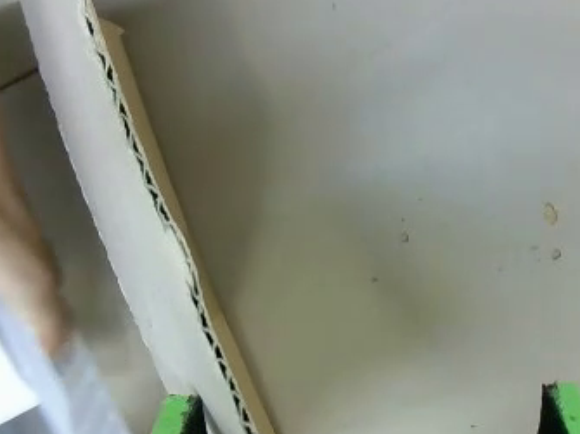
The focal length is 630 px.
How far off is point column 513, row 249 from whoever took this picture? Approx. 30.6 cm
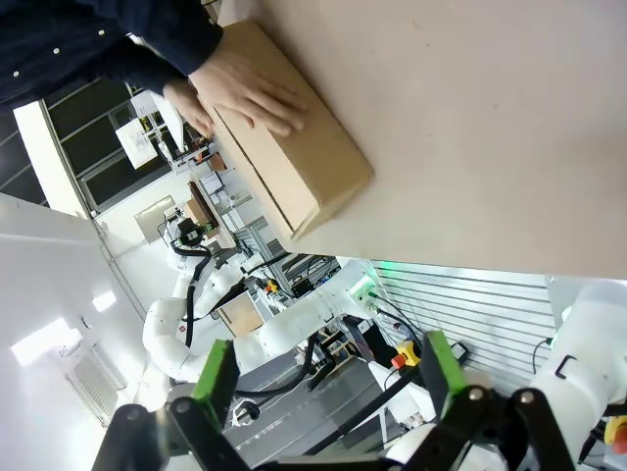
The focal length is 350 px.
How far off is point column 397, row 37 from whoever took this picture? Approx. 31.8 cm
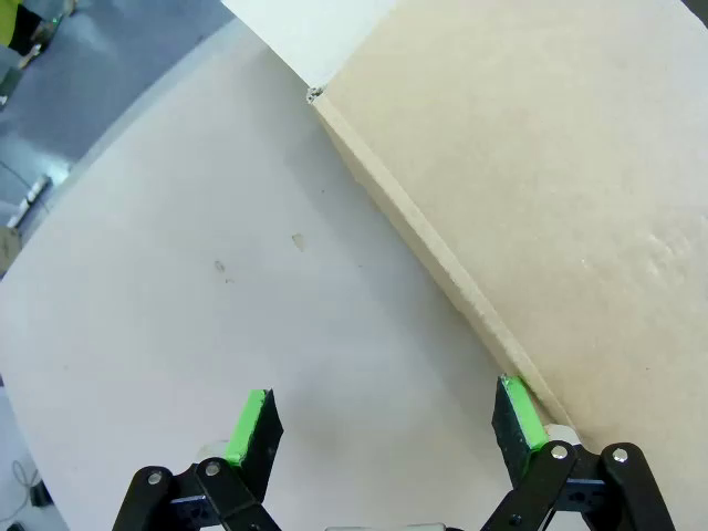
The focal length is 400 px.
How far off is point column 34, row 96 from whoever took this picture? Approx. 151.0 cm
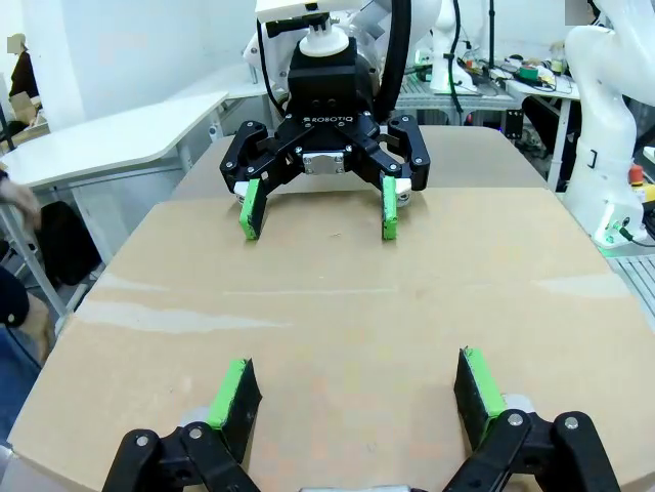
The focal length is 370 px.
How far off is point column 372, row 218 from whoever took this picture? Approx. 25.8 cm
